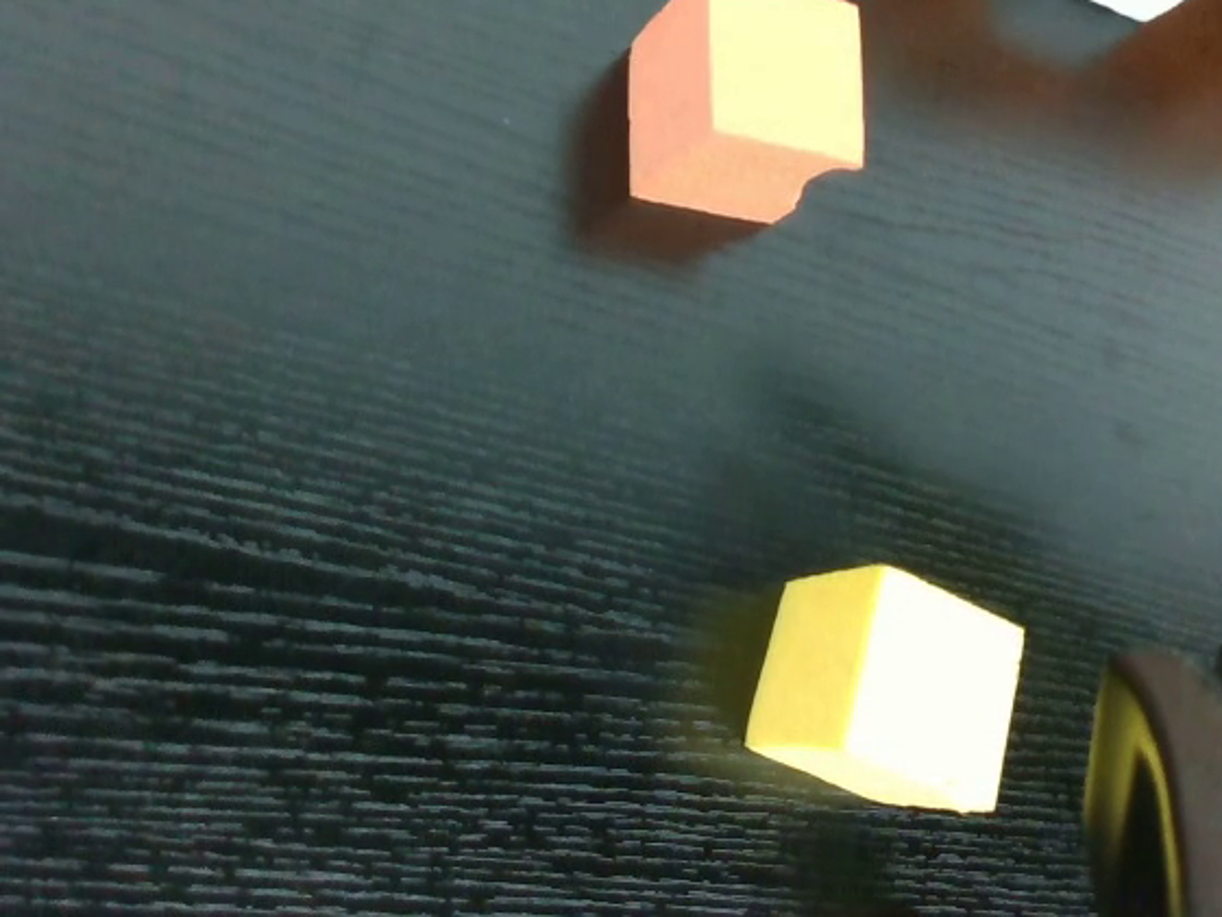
1. Suppose a camera move to centre the yellow cube at pixel x=887, y=678 is too small. Which side of centre will the yellow cube at pixel x=887, y=678 still be on, left or right?
A: right
B: left
A
2. If the camera pans right, does the yellow cube at pixel x=887, y=678 leave the frame earlier or later than whatever is at the centre right now?
A: earlier
B: later
B
